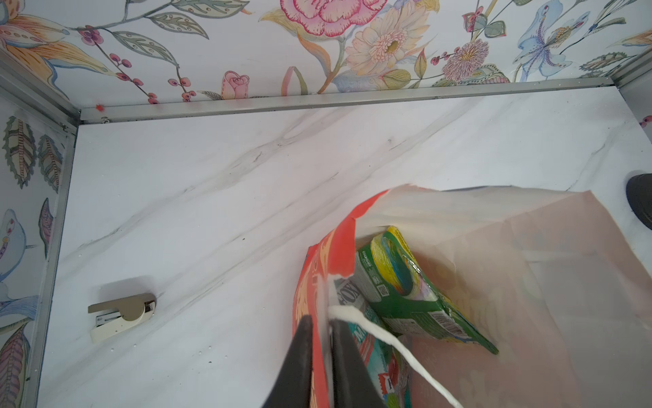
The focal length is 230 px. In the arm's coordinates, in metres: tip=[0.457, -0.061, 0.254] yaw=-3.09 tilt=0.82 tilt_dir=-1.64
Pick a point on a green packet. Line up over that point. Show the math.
Green packet: pixel (415, 309)
Spot straight below the gripper: (323, 328)
Error right in the picture ≈ 0.107 m
Error up in the picture ≈ -0.005 m (measured parallel to the ground, though from here the point appears above the landing spot)
Picture right, in the arm's axes = (cos(yaw), sin(yaw)) = (cos(-3.09), sin(-3.09)) = (-0.999, -0.052)
Picture up, in the arm's axes = (-sin(yaw), cos(yaw)) = (0.052, -0.999)
Move = error right × picture right + error up × picture up = 0.107 × (-0.999, -0.052) + (-0.005) × (0.052, -0.999) = (-0.107, -0.001) m
New position = tip + move = (0.457, -0.061) + (-0.107, -0.001) = (0.350, -0.062) m
Distance to move = √((-0.107)² + (-0.001)²) = 0.107 m
Already lined up (within 0.02 m)? 0.107 ≥ 0.02, so no
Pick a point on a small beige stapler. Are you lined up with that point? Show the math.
Small beige stapler: pixel (137, 306)
Spot straight below the gripper: (323, 328)
Error right in the picture ≈ -0.198 m
Error up in the picture ≈ -0.004 m
Picture right, in the arm's axes = (cos(yaw), sin(yaw)) = (cos(-3.09), sin(-3.09)) = (-0.999, -0.052)
Picture up, in the arm's axes = (-sin(yaw), cos(yaw)) = (0.052, -0.999)
Move = error right × picture right + error up × picture up = -0.198 × (-0.999, -0.052) + (-0.004) × (0.052, -0.999) = (0.198, 0.014) m
New position = tip + move = (0.457, -0.061) + (0.198, 0.014) = (0.655, -0.047) m
Distance to move = √(0.198² + 0.014²) = 0.198 m
Lined up (within 0.02 m)? 0.198 ≥ 0.02, so no
